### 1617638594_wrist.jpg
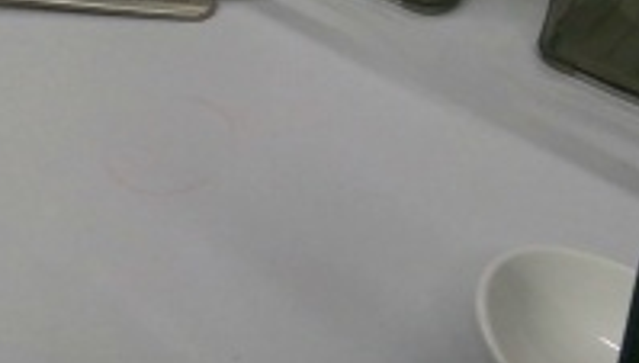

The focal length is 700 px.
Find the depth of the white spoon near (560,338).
15.7 centimeters.
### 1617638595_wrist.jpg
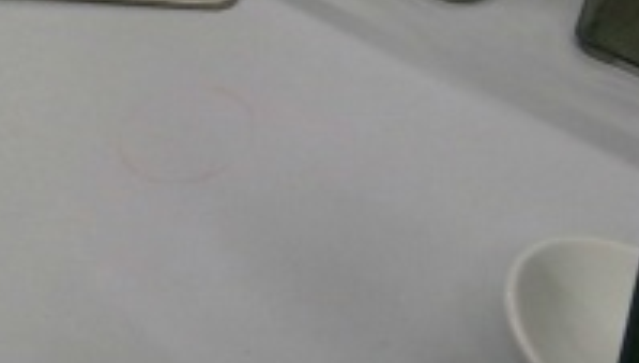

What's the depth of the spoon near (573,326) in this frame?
14.5 centimeters.
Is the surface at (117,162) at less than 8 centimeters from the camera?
No.
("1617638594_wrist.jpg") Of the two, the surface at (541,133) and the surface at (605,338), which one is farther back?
The surface at (541,133).
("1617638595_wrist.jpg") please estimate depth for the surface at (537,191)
17.7 centimeters.
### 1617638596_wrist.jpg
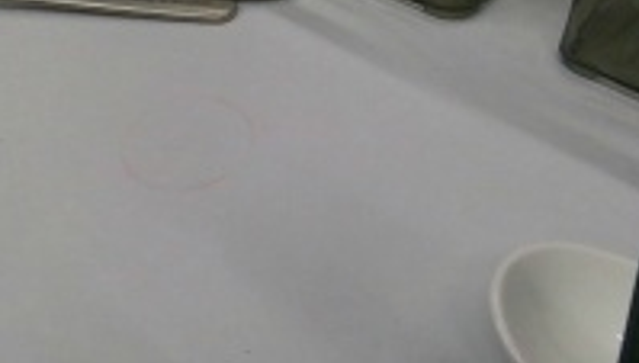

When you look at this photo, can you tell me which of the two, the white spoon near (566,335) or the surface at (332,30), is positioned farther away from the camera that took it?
The surface at (332,30).
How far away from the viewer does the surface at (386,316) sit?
16.2 centimeters.
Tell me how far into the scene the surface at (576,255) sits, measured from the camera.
15.6 centimeters.
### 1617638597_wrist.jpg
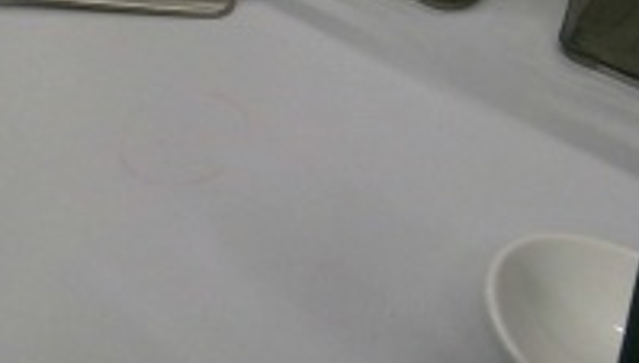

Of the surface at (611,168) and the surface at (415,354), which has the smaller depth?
The surface at (415,354).
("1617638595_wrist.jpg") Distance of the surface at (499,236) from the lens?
16.8 centimeters.
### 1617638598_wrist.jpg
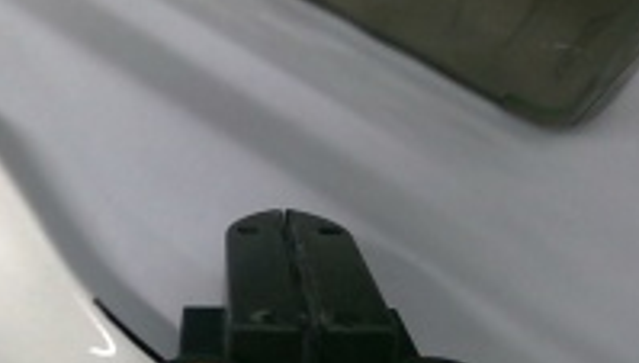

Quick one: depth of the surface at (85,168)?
11.6 centimeters.
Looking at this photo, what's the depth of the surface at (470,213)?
11.8 centimeters.
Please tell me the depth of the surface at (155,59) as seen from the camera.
12.6 centimeters.
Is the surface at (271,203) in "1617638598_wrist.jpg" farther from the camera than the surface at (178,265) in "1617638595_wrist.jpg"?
No.
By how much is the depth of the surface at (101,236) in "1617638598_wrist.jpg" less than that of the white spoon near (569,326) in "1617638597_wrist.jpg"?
4.0 centimeters.
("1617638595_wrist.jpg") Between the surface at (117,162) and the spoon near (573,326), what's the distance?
11.9 centimeters.
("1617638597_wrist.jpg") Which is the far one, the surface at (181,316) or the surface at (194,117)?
The surface at (194,117).
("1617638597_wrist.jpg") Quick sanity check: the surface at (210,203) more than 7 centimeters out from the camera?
Yes.
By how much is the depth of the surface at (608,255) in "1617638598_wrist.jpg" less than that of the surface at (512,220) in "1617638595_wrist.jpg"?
5.4 centimeters.
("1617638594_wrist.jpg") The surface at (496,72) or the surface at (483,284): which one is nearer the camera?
The surface at (483,284).
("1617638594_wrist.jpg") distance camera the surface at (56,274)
17.1 centimeters.
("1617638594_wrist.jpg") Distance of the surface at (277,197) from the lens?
18.8 centimeters.
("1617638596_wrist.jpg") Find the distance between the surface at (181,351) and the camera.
15.6 centimeters.
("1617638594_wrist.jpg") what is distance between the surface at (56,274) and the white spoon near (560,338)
11.9 centimeters.
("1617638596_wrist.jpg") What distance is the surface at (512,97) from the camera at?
21.2 centimeters.
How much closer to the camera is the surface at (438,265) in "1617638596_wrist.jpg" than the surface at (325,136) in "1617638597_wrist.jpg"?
2.7 centimeters.
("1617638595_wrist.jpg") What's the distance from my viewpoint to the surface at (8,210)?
17.8 centimeters.
